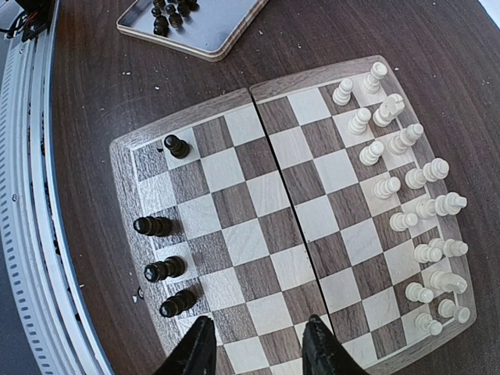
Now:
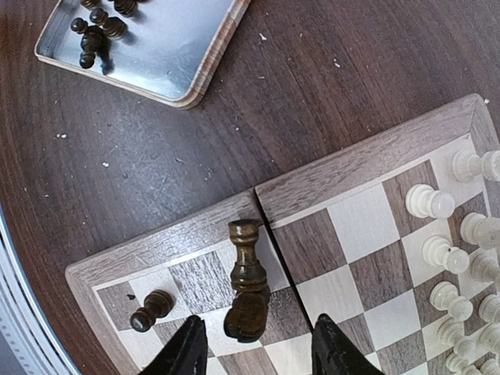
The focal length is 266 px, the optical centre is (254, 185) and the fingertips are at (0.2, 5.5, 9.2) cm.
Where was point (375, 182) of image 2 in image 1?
[314, 87]
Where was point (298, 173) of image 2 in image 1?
[272, 80]
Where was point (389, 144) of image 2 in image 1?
[321, 71]
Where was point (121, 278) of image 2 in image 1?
[156, 138]
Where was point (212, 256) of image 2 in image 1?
[222, 119]
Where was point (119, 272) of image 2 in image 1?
[156, 134]
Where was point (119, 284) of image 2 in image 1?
[153, 143]
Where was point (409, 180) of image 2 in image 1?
[334, 88]
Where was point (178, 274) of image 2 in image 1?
[198, 131]
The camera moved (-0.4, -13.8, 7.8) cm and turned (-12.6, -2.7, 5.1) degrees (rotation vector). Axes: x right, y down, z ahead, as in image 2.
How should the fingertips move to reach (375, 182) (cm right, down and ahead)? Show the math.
Same point in image 1: (314, 87)
Lens distortion: too large to triangulate
Depth by eye ~ 11.7 cm
Right of the camera ~ 5.7 cm
Down from the camera ~ -0.1 cm
From the fingertips = (right, down, depth) - fingertips = (5.7, -0.1, 11.7) - (0.2, 5.5, 9.2) = (5.5, -5.6, 2.5) cm
Between the fingers? no
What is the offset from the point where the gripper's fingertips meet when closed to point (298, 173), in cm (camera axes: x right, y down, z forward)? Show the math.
Same point in image 1: (272, 80)
Lens distortion: small
Without the rotation = (272, 80) rotated by (12.6, 2.7, -5.1) degrees = (274, 2)
Shift in y = 2 - 173 = -171 px
Pixels from centre = 2 - 185 = -183 px
Depth = (focal length * move down - pixels from centre * move ahead) / shift = (266 * (-13.8) - (-183) * 7.8) / (-171) = (-3670.8 - (-1427.4)) / (-171) = -2243.4 / (-171) = 13.1 cm
Right of the camera = (x - centre x) * depth / focal length = (298 - 254) * 13.1 / 266 = 2.2 cm
Down from the camera = (y - centre y) * depth / focal length = (173 - 185) * 13.1 / 266 = -0.6 cm
From the fingertips = (right, down, depth) - fingertips = (2.2, -0.6, 13.1) - (0.2, 5.5, 9.2) = (2.0, -6.1, 3.9) cm
Between the fingers? no
